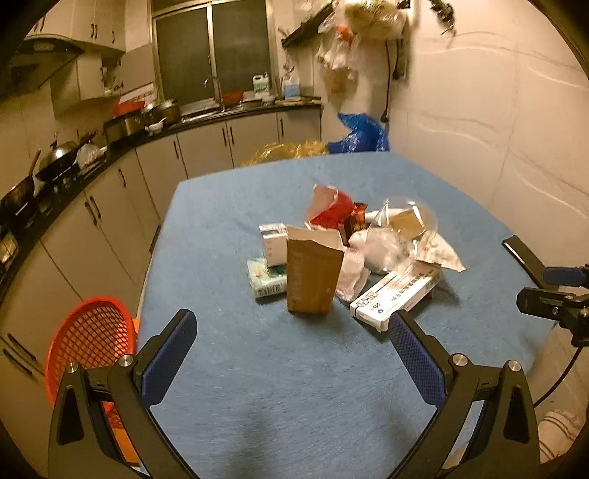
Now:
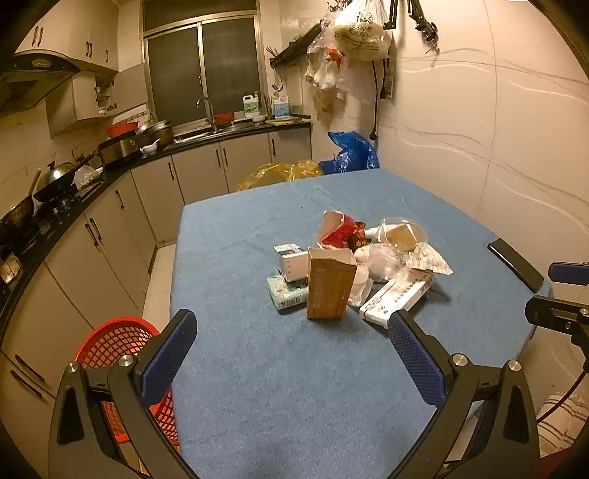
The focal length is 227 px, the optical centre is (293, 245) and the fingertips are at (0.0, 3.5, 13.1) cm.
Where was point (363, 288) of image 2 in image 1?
[356, 279]
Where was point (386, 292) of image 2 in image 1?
[384, 286]
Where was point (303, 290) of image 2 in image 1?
[284, 277]
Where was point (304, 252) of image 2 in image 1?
[287, 232]
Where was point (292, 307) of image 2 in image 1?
[271, 296]
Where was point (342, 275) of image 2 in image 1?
[327, 262]
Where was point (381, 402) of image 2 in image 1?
[362, 420]
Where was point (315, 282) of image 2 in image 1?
[293, 269]
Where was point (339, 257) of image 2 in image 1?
[323, 239]
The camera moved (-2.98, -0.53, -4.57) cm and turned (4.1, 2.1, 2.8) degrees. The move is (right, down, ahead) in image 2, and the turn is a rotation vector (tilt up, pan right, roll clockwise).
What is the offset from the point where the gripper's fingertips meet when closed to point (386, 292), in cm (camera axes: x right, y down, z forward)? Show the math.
Match in image 1: (384, 286)
Lens distortion: small
With the camera's turn undone = (384, 286) rotated by (-4.1, -2.1, -2.8) degrees = (378, 298)
Shift in x = 378 - 386 = -8 px, too small to triangulate
Depth by eye: about 28.2 cm
Right of the camera: about 12.6 cm
Down from the camera: about 6.3 cm
Offset = (right, down, depth) - fingertips = (12.6, 6.3, 28.2) - (0.0, 3.5, 13.1) = (12.6, 2.8, 15.1) cm
Is that point where the fingertips would close? no
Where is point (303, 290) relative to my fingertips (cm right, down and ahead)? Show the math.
Match in image 1: (284, 277)
Lens distortion: small
With the camera's turn undone = (284, 277) rotated by (-4.1, -2.1, -2.8) degrees = (277, 294)
Shift in x = 277 - 303 = -26 px
Pixels from centre = 277 - 293 = -16 px
Depth = (focal length * move right - pixels from centre * move ahead) / shift = (227 * (-2.98) - (-16) * (-4.57)) / (-26) = (-676.46 - 73.12) / (-26) = -749.58 / (-26) = 28.8 cm
Right of the camera = (x - centre x) * depth / focal length = (303 - 293) * 28.8 / 227 = 1.3 cm
Down from the camera = (y - centre y) * depth / focal length = (290 - 245) * 28.8 / 227 = 5.7 cm
Offset = (right, down, depth) - fingertips = (1.3, 5.7, 28.8) - (0.0, 3.5, 13.1) = (1.3, 2.2, 15.7) cm
Is that point where the fingertips would close? no
